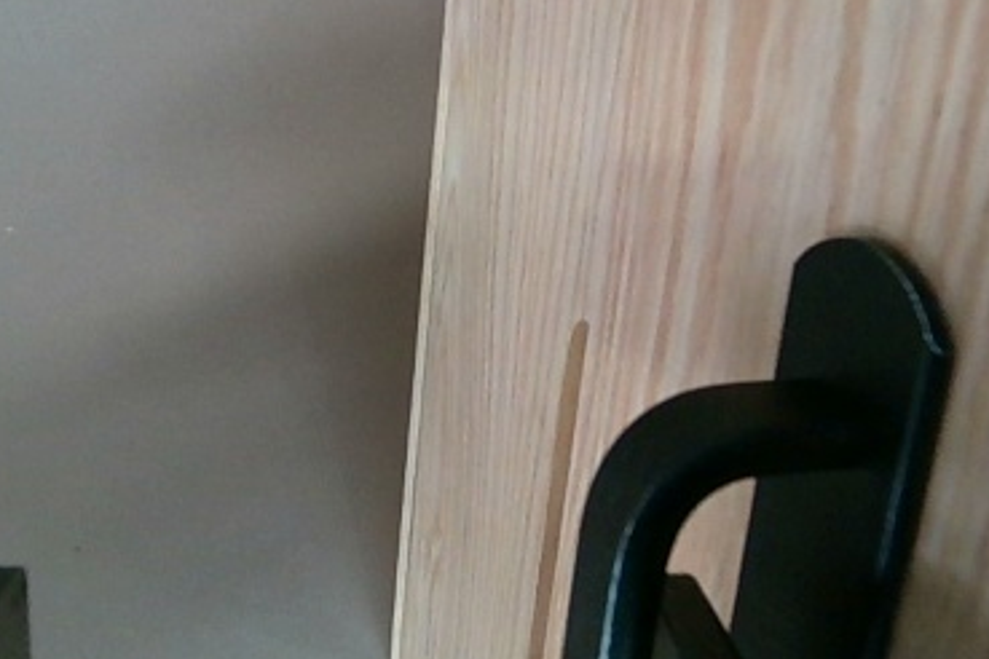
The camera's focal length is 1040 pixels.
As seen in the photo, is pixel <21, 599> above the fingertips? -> no
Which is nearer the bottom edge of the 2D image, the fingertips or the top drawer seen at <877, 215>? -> the fingertips
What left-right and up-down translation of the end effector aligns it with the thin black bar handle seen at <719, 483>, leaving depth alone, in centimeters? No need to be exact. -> 5 to the right; 2 up
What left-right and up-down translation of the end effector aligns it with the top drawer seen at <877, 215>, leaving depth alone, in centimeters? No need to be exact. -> 7 to the right; 6 up
